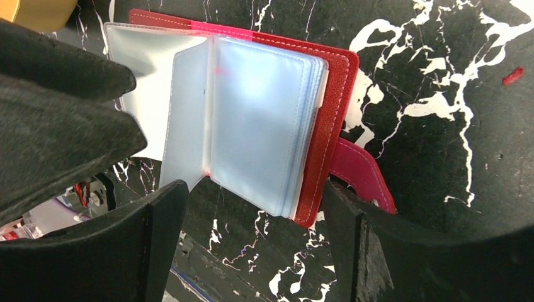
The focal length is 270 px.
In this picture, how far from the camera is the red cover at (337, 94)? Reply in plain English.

The red cover at (337, 94) appears at a camera distance of 130 millimetres.

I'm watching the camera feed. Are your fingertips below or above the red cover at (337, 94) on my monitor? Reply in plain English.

In the camera image, the fingertips are below the red cover at (337, 94).

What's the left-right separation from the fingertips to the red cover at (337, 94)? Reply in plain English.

With respect to the gripper tips, the lateral displacement of the red cover at (337, 94) is 41 millimetres right.

